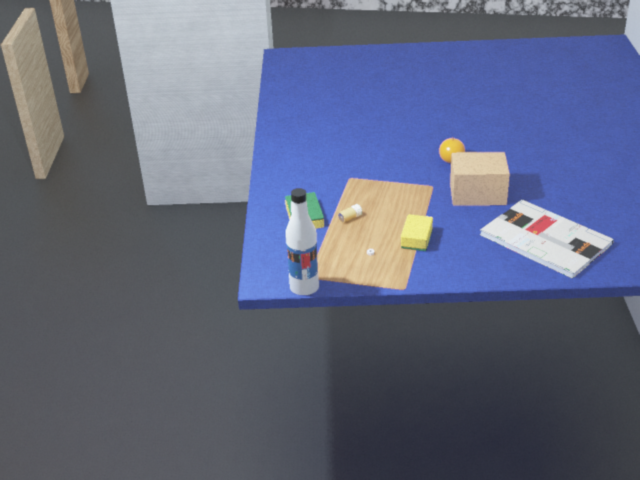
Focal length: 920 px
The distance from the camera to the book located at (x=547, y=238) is one hundred ninety-eight centimetres.
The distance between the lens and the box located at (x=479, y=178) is two hundred seven centimetres.
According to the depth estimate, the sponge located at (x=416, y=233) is one hundred ninety-eight centimetres from the camera.
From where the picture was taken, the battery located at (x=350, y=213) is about two hundred seven centimetres away.
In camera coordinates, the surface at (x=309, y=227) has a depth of one hundred eighty centimetres.
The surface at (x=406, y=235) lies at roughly one hundred ninety-seven centimetres from the camera.
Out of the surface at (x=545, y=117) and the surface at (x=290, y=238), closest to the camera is the surface at (x=290, y=238).
